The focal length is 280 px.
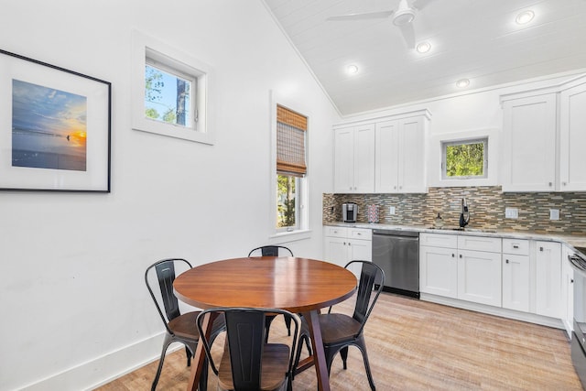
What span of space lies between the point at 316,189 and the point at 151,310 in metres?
2.74

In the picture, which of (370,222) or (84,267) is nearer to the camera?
(84,267)

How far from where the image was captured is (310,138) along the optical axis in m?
4.22

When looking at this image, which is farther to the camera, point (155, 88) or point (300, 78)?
point (300, 78)

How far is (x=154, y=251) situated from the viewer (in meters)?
2.30

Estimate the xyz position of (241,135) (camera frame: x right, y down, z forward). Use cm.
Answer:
(-56, -64, 307)

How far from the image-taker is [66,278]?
1.85 m

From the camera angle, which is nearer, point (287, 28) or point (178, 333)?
point (178, 333)

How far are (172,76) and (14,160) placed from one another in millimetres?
1386

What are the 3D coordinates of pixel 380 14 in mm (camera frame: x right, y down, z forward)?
(742, -1539, 2410)

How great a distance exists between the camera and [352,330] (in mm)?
1825

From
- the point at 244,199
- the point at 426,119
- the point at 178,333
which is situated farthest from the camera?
the point at 426,119

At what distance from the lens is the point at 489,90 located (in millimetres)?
3729

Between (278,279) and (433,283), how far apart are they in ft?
8.61

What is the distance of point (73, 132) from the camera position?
187cm

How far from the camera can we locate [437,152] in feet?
13.3

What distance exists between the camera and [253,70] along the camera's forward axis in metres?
3.23

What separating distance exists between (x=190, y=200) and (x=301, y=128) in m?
2.10

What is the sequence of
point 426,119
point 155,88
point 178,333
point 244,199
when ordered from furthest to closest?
point 426,119, point 244,199, point 155,88, point 178,333

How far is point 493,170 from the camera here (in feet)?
12.0

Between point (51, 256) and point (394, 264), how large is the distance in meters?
3.58

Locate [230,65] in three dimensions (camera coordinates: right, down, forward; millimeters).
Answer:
(-653, -1353, 2955)

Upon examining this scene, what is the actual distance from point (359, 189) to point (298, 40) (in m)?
2.29
